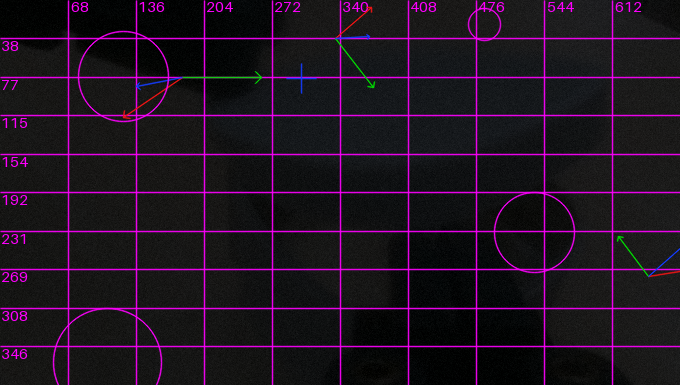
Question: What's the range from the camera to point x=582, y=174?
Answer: 33.6cm.

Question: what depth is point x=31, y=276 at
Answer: 25.1cm.

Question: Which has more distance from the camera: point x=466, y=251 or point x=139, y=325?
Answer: Point x=139, y=325.

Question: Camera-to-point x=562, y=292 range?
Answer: 26.2cm.

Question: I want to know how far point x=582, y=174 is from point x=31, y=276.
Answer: 28.2cm.

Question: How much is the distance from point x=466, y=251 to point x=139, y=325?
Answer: 17.9cm.

